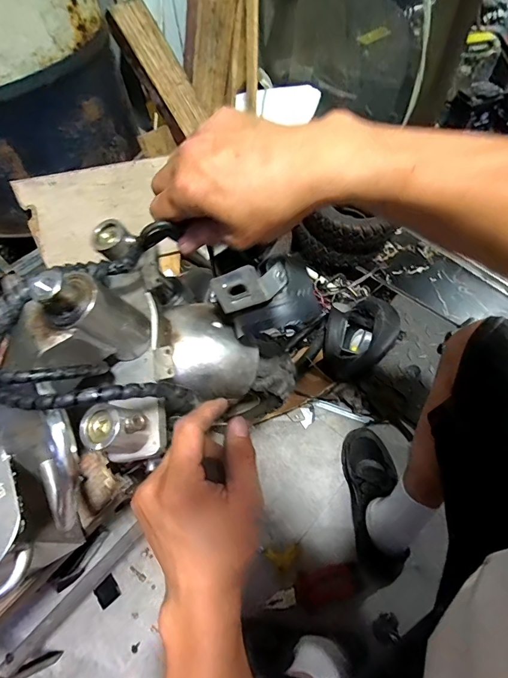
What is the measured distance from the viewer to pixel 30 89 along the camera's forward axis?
0.74m

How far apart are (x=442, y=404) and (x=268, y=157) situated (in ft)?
1.40

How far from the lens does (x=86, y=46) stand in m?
0.78

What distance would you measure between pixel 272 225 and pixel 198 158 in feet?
0.23

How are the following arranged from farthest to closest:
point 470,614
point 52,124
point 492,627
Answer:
1. point 52,124
2. point 470,614
3. point 492,627

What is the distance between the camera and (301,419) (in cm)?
91.0

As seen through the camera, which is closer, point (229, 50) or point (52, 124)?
point (52, 124)

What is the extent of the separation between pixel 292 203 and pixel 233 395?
20.3 cm

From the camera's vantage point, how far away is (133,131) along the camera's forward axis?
101.2 cm

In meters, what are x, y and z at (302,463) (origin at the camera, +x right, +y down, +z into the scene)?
(0.112, 0.285, 0.867)

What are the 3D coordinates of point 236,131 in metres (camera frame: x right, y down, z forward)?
(-0.013, -0.149, 0.271)

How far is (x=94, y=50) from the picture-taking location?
31.69 inches

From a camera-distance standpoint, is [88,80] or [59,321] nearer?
[59,321]

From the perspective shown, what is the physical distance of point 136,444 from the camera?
0.30 m

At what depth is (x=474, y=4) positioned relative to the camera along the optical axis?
73.2cm

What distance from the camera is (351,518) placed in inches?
31.78

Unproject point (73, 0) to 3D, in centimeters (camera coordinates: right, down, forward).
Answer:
(-34.6, -64.7, 72.5)

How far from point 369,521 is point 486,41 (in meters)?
1.24

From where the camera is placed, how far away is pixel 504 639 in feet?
0.95

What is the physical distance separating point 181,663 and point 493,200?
373 millimetres

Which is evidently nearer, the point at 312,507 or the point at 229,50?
the point at 312,507

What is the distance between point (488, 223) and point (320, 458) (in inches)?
27.67

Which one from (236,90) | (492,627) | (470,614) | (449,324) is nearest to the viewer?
(492,627)
